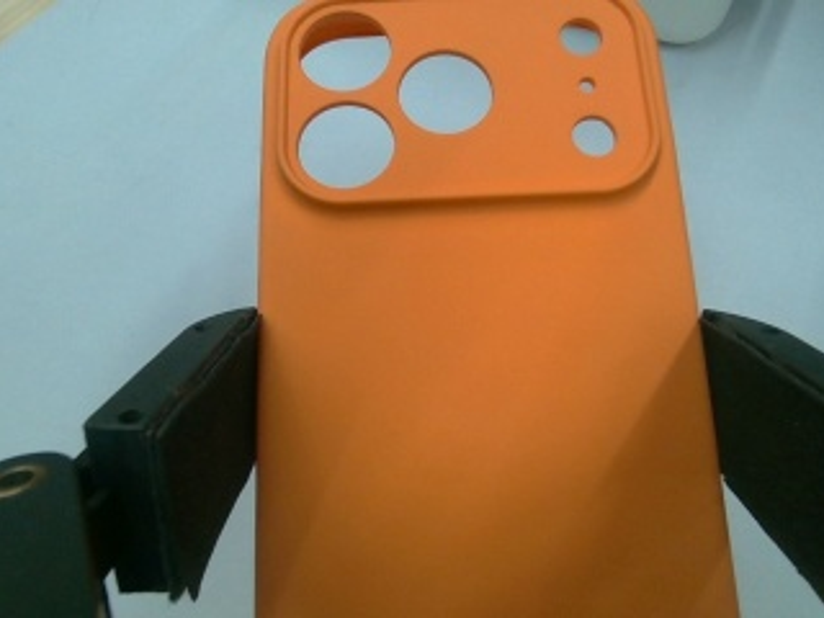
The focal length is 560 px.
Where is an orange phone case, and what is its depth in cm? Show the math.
Pixel: (490, 480)
Edge pixels: (263, 309), (696, 309)
Span in the image = 696 - 263 = 433 px
Real span ≈ 6.5 cm
Depth = focal length × real span / span in the image = 560 × 6.5 / 433 = 8.4 cm
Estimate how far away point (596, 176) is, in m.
0.09
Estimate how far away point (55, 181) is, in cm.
26.4
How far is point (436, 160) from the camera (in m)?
0.09
